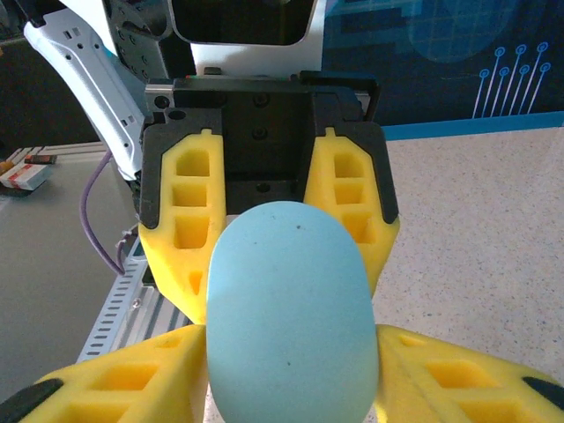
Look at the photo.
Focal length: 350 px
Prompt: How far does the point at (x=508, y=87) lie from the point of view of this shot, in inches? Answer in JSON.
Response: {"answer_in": 27.2}

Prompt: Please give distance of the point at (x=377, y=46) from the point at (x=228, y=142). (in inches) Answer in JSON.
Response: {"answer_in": 24.5}

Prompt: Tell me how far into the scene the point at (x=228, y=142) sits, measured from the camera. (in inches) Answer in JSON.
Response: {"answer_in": 5.6}

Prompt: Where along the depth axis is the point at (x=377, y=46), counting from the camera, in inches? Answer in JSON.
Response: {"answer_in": 25.7}

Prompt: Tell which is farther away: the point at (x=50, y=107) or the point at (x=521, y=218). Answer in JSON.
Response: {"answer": "point at (x=50, y=107)"}

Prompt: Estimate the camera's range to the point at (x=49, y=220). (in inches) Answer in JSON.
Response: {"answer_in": 25.8}

